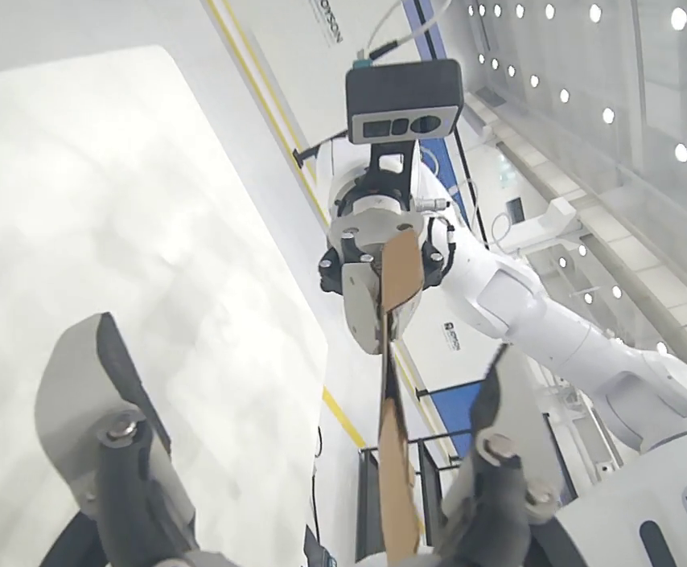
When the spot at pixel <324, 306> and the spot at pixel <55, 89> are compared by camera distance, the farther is the spot at pixel <324, 306>.
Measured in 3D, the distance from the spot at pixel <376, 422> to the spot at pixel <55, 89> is 9 feet.
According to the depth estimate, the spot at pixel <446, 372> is 14 feet from the camera.
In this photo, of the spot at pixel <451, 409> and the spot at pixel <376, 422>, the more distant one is the spot at pixel <451, 409>.
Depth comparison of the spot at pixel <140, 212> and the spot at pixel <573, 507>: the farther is the spot at pixel <573, 507>.
